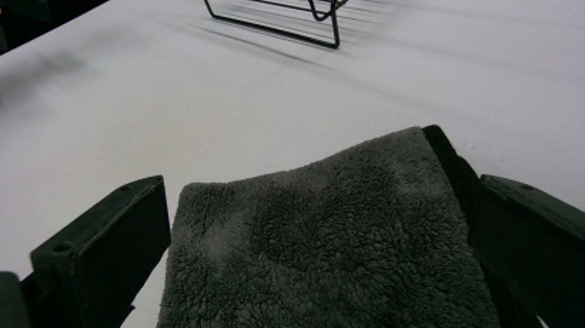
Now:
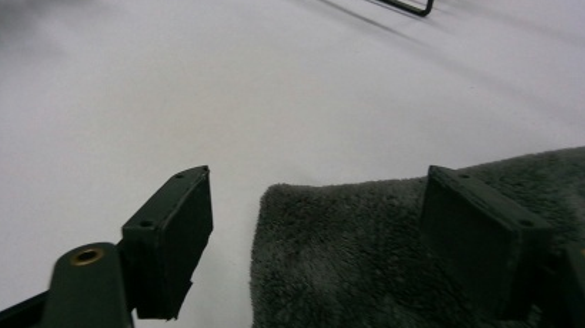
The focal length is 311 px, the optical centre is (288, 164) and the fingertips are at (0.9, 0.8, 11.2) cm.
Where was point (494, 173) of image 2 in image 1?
[346, 154]
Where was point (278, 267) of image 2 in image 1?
[185, 243]
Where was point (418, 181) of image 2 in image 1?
[298, 169]
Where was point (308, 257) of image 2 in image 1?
[211, 234]
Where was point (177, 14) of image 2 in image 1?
[146, 71]
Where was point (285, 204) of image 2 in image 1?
[193, 196]
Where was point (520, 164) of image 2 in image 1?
[363, 145]
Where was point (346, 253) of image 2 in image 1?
[235, 227]
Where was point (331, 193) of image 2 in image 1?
[232, 186]
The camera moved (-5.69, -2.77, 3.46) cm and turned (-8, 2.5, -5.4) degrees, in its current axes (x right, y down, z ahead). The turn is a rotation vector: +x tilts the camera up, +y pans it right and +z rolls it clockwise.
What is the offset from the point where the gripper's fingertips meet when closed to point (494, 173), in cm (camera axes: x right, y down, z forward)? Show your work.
In image 1: (346, 154)
Lens distortion: small
With the camera's turn undone = (346, 154) rotated by (8, -2.5, 5.4) degrees = (335, 115)
Shift in x = 335 - 494 = -159 px
Pixels from centre = 335 - 288 = 47 px
Depth = (focal length * move right - pixels from centre * move ahead) / shift = (311 * (-5.69) - 47 * 3.46) / (-159) = (-1769.59 - 162.62) / (-159) = -1932.21 / (-159) = 12.2 cm
Right of the camera = (x - centre x) * depth / focal length = (494 - 288) * 12.2 / 311 = 8.1 cm
Down from the camera = (y - centre y) * depth / focal length = (173 - 164) * 12.2 / 311 = 0.4 cm
From the fingertips = (right, down, depth) - fingertips = (8.1, 0.4, 12.2) - (0.9, 0.8, 11.2) = (7.2, -0.4, 1.0) cm
Between the fingers? no
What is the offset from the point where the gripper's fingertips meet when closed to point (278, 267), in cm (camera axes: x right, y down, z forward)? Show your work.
In image 1: (185, 243)
Lens distortion: small
With the camera's turn undone = (185, 243) rotated by (8, -2.5, 5.4) degrees = (167, 189)
Shift in x = 167 - 278 = -111 px
Pixels from centre = 167 - 288 = -121 px
Depth = (focal length * move right - pixels from centre * move ahead) / shift = (311 * (-5.69) - (-121) * 3.46) / (-111) = (-1769.59 - (-418.66)) / (-111) = -1350.93 / (-111) = 12.2 cm
Right of the camera = (x - centre x) * depth / focal length = (278 - 288) * 12.2 / 311 = -0.4 cm
Down from the camera = (y - centre y) * depth / focal length = (267 - 164) * 12.2 / 311 = 4.0 cm
From the fingertips = (right, down, depth) - fingertips = (-0.4, 4.0, 12.2) - (0.9, 0.8, 11.2) = (-1.3, 3.2, 1.0) cm
Between the fingers? no
